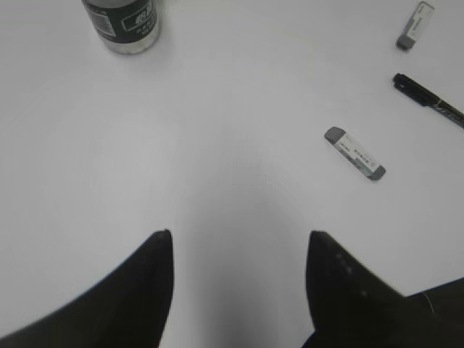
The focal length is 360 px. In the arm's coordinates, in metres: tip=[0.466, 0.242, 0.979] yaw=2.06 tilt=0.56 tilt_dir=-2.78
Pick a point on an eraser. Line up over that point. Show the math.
Eraser: at (337, 137)
Going straight down, the gripper lands at: (218, 242)
Offset right in the image: about 0.113 m
Offset up in the image: about 0.100 m
Image right, in the arm's axes = (cos(yaw), sin(yaw)) = (cos(2.06), sin(2.06)) = (-0.470, 0.883)
Image up, in the arm's axes = (-sin(yaw), cos(yaw)) = (-0.883, -0.470)
Move = offset right * image right + offset up * image up = 0.113 * (-0.470, 0.883) + 0.100 * (-0.883, -0.470) = (-0.141, 0.053) m
Target = tip + move = (0.466, 0.242) + (-0.141, 0.053) = (0.325, 0.295) m
Length of the move = sqrt((-0.141)^2 + 0.053^2) = 0.151 m
Already lined up (within 0.02 m)? 0.151 >= 0.02, so no
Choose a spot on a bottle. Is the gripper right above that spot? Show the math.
Bottle: at (126, 25)
Going straight down, the gripper lands at: (218, 242)
Offset right in the image: about -0.081 m
Offset up in the image: about 0.180 m
Image right, in the arm's axes = (cos(yaw), sin(yaw)) = (cos(2.06), sin(2.06)) = (-0.470, 0.883)
Image up, in the arm's axes = (-sin(yaw), cos(yaw)) = (-0.883, -0.470)
Move = offset right * image right + offset up * image up = -0.081 * (-0.470, 0.883) + 0.180 * (-0.883, -0.470) = (-0.121, -0.156) m
Target = tip + move = (0.466, 0.242) + (-0.121, -0.156) = (0.345, 0.086) m
Length of the move = sqrt((-0.121)^2 + (-0.156)^2) = 0.197 m
Lined up (within 0.02 m)? 0.197 >= 0.02, so no
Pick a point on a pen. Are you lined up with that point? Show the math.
Pen: at (408, 86)
Going straight down, the gripper lands at: (218, 242)
Offset right in the image: about 0.190 m
Offset up in the image: about 0.154 m
Image right, in the arm's axes = (cos(yaw), sin(yaw)) = (cos(2.06), sin(2.06)) = (-0.470, 0.883)
Image up, in the arm's axes = (-sin(yaw), cos(yaw)) = (-0.883, -0.470)
Move = offset right * image right + offset up * image up = 0.190 * (-0.470, 0.883) + 0.154 * (-0.883, -0.470) = (-0.225, 0.095) m
Target = tip + move = (0.466, 0.242) + (-0.225, 0.095) = (0.241, 0.337) m
Length of the move = sqrt((-0.225)^2 + 0.095^2) = 0.244 m
Lined up (within 0.02 m)? 0.244 >= 0.02, so no
